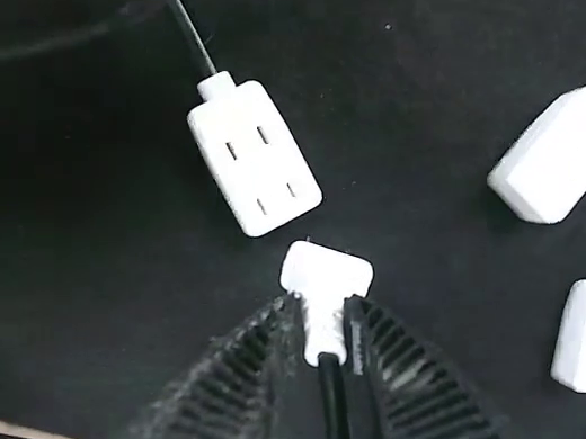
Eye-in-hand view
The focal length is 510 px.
the socket at (x=254, y=159) breadth - 3 cm.
the socket at (x=254, y=159) vs the plug at (x=325, y=279) farther - The socket.
length (the socket at (x=254, y=159)) - 5 cm.
the matte black table at (x=450, y=47) z distance from camera - 20 cm.
range the plug at (x=325, y=279) to the matte black table at (x=450, y=47) - 11 cm.
